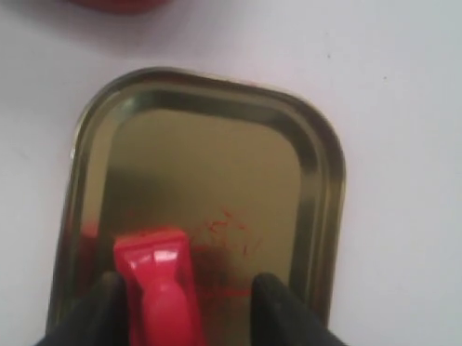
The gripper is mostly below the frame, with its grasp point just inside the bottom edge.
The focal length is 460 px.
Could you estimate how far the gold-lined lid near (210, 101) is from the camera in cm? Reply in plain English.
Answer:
The gold-lined lid near (210, 101) sits 14.4 cm from the camera.
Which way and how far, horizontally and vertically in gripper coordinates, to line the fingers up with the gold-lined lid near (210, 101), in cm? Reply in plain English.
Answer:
The sideways and vertical offset from the gripper's axis to the gold-lined lid near (210, 101) is 0.7 cm to the right and 5.3 cm up.
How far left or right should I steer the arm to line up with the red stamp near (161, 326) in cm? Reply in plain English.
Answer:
The left/right displacement of the red stamp near (161, 326) relative to the tool tip is 0.7 cm to the left.
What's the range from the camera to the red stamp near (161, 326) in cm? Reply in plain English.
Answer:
In this image, the depth of the red stamp near (161, 326) is roughly 10.2 cm.
